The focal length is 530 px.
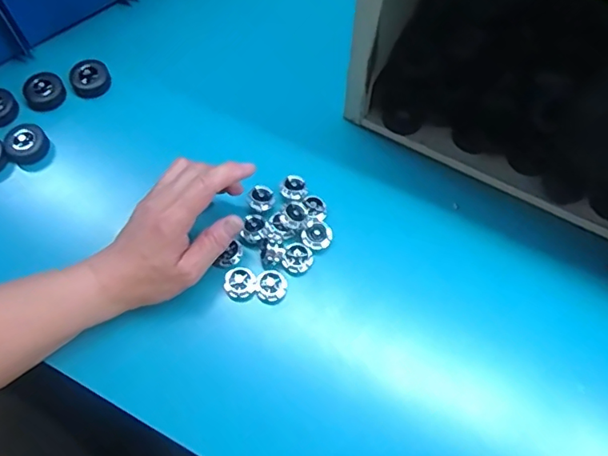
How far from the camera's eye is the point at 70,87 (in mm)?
530

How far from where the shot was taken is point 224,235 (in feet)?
1.358

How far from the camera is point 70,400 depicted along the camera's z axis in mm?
594

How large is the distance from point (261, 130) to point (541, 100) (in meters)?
0.275

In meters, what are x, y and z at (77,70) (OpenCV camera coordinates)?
(-0.231, -0.160, 0.521)

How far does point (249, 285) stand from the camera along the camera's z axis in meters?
0.433

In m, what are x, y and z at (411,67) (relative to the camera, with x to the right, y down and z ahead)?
(0.094, -0.142, 0.472)

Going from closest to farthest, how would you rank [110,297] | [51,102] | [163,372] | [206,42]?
1. [110,297]
2. [163,372]
3. [51,102]
4. [206,42]

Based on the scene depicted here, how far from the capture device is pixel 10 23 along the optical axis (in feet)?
1.680

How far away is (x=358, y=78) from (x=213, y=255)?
0.635 ft

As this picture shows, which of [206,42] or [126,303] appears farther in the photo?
[206,42]

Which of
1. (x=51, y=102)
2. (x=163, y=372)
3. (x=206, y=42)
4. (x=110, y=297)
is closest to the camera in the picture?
(x=110, y=297)

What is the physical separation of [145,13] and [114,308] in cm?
35.5

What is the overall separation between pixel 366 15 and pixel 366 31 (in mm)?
14

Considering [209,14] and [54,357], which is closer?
[54,357]

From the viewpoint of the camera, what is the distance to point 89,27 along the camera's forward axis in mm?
571

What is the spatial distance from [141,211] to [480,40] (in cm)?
31.0

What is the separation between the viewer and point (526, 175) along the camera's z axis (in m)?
0.472

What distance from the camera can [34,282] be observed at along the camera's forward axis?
399 mm

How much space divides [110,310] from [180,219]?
3.72 inches

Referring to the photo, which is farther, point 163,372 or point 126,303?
point 163,372

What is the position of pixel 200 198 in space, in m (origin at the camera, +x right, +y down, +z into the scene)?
(-0.078, -0.022, 0.390)

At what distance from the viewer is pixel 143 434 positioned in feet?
1.990
